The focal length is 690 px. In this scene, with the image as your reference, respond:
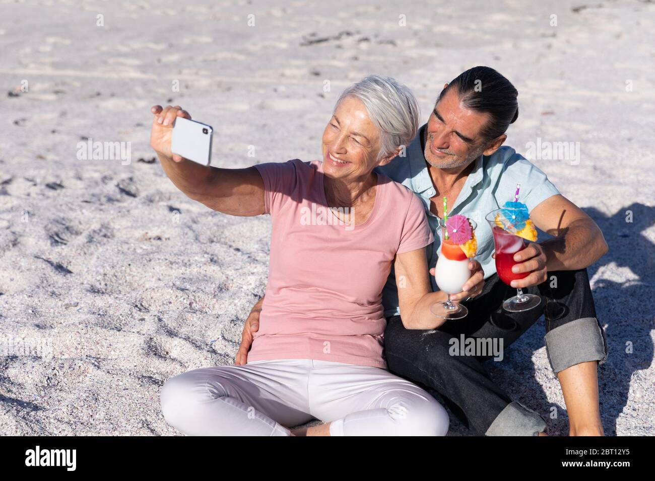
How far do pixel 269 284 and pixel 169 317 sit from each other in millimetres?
723

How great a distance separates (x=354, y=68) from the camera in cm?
730

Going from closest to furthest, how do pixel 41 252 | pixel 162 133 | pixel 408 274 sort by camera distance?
pixel 162 133 < pixel 408 274 < pixel 41 252

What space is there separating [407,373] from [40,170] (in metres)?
3.24

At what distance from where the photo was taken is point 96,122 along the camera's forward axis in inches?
226

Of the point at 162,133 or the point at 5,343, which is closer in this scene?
the point at 162,133

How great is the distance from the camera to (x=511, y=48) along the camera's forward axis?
7.97 m

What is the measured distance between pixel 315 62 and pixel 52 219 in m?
4.24

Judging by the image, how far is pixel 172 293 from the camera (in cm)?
329

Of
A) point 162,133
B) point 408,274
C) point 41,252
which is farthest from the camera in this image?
point 41,252

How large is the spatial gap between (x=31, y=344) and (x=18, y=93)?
168 inches

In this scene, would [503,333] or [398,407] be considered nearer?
[398,407]

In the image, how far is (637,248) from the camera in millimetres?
3842

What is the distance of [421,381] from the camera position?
8.04 ft

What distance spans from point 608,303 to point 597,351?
3.20 feet

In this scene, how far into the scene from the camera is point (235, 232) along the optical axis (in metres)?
3.97

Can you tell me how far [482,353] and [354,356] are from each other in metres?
0.54

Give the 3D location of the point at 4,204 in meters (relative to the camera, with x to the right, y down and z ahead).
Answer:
(-1.94, -0.22, 4.13)

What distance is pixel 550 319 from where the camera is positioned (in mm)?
2520

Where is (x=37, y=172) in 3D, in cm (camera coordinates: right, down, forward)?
(-194, -46, 461)

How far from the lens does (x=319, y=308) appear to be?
2.48 m

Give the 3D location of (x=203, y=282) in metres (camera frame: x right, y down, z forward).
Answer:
(-0.62, 0.21, 3.43)

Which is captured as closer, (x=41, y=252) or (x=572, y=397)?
(x=572, y=397)
